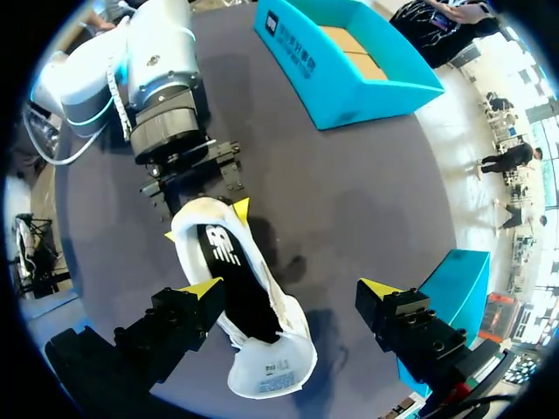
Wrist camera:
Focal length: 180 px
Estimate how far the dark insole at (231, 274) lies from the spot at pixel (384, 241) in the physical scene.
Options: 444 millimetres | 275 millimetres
275 millimetres
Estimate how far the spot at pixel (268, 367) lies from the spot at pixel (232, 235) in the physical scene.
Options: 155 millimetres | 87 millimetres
155 millimetres
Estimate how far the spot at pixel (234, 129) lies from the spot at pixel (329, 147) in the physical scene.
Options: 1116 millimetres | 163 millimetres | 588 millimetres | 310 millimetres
163 millimetres
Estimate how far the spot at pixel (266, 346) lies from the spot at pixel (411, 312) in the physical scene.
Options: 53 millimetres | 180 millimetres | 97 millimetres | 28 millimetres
180 millimetres
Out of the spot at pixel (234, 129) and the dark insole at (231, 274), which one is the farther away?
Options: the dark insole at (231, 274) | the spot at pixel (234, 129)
the spot at pixel (234, 129)
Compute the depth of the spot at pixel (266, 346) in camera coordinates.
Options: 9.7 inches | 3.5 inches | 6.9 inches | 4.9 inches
6.9 inches
